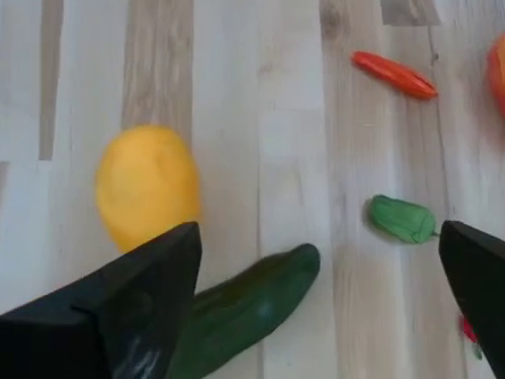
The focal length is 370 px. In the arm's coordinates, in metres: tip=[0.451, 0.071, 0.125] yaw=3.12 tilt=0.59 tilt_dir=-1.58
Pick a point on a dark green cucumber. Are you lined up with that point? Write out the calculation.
Dark green cucumber: pixel (240, 310)
Spot straight below the gripper: (306, 250)
Gap right in the image ~ -0.034 m
Gap up in the image ~ -0.031 m
Image right, in the arm's axes = (cos(yaw), sin(yaw)) = (cos(3.12), sin(3.12)) = (-1.000, 0.022)
Image up, in the arm's axes = (-sin(yaw), cos(yaw)) = (-0.022, -1.000)
Move = gap right * image right + gap up * image up = -0.034 * (-1.000, 0.022) + (-0.031) * (-0.022, -1.000) = (0.035, 0.030) m
Goal = tip + move = (0.451, 0.071) + (0.035, 0.030) = (0.486, 0.101) m
Distance to move = sqrt(0.035**2 + 0.030**2) = 0.046 m
Lined up (within 0.02 m)? 0.046 >= 0.02, so no
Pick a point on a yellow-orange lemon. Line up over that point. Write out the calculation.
Yellow-orange lemon: pixel (147, 175)
Spot straight below the gripper: (306, 250)
Gap right in the image ~ -0.080 m
Gap up in the image ~ 0.035 m
Image right, in the arm's axes = (cos(yaw), sin(yaw)) = (cos(3.12), sin(3.12)) = (-1.000, 0.022)
Image up, in the arm's axes = (-sin(yaw), cos(yaw)) = (-0.022, -1.000)
Move = gap right * image right + gap up * image up = -0.080 * (-1.000, 0.022) + 0.035 * (-0.022, -1.000) = (0.079, -0.037) m
Goal = tip + move = (0.451, 0.071) + (0.079, -0.037) = (0.530, 0.034) m
Distance to move = sqrt(0.079**2 + (-0.037)**2) = 0.087 m
Lined up already (within 0.02 m)? 0.087 >= 0.02, so no
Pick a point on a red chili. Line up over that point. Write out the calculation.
Red chili: pixel (399, 75)
Spot straight below the gripper: (306, 250)
Gap right in the image ~ 0.062 m
Gap up in the image ~ 0.111 m
Image right, in the arm's axes = (cos(yaw), sin(yaw)) = (cos(3.12), sin(3.12)) = (-1.000, 0.022)
Image up, in the arm's axes = (-sin(yaw), cos(yaw)) = (-0.022, -1.000)
Move = gap right * image right + gap up * image up = 0.062 * (-1.000, 0.022) + 0.111 * (-0.022, -1.000) = (-0.064, -0.110) m
Goal = tip + move = (0.451, 0.071) + (-0.064, -0.110) = (0.387, -0.039) m
Distance to move = sqrt((-0.064)**2 + (-0.110)**2) = 0.127 m
Lined up already (within 0.02 m)? 0.127 >= 0.02, so no
